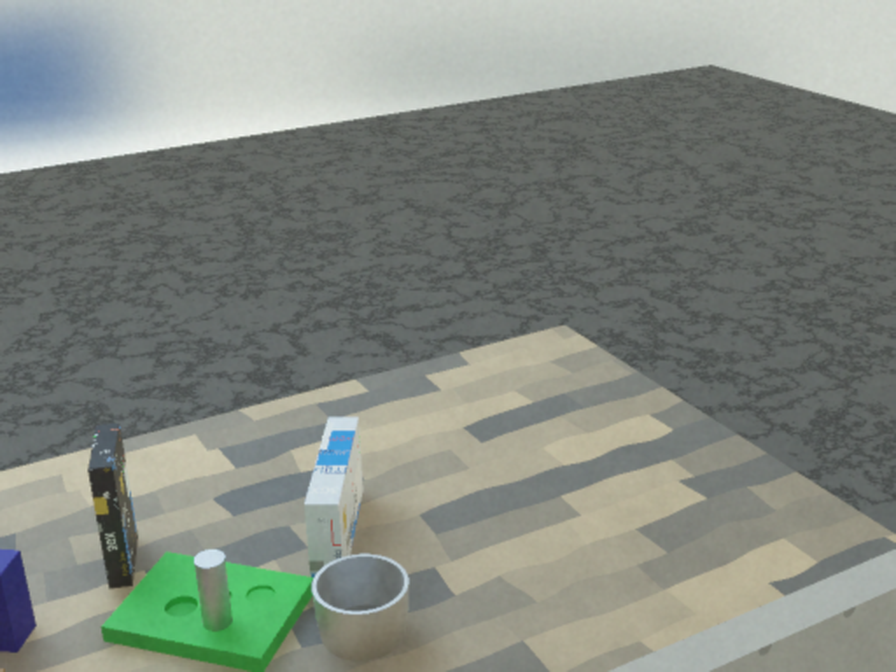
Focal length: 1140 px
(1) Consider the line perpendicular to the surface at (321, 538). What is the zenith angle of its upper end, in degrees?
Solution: 90
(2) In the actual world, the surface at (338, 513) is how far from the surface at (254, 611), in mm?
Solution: 107
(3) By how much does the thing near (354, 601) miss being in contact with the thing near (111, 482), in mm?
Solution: 181
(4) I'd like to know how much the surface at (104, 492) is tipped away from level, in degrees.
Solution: 90
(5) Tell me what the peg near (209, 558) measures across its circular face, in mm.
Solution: 25
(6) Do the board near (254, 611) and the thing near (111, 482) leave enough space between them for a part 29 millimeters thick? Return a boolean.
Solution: False
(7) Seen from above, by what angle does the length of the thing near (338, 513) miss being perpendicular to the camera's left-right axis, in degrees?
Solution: 3
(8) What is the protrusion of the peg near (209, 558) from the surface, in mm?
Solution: 64
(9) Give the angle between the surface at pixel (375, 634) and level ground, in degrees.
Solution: 86
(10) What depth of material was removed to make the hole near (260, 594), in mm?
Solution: 4
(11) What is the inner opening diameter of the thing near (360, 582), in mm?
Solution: 73
